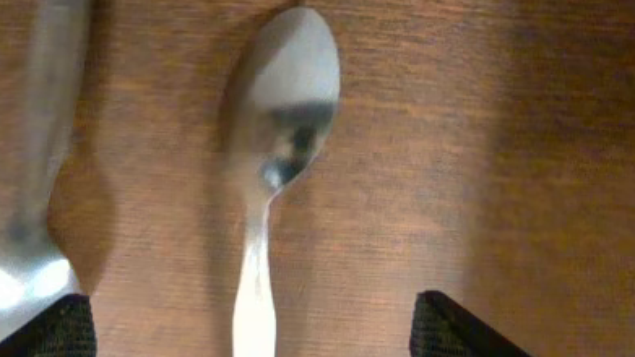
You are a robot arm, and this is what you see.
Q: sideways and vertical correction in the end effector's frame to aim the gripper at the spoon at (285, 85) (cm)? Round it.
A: right 1 and up 3
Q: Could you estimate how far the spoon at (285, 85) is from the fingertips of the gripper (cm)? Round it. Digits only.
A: 5
